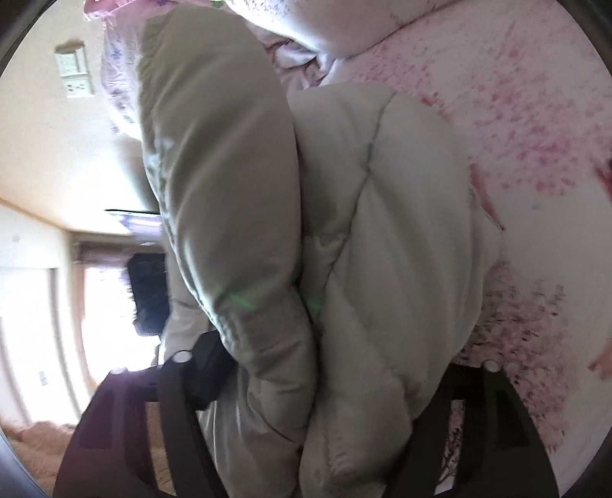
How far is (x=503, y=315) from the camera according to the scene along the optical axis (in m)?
0.057

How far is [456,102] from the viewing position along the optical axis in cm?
7.0

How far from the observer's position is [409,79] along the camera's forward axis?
8.9 cm

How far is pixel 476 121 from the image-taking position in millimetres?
64
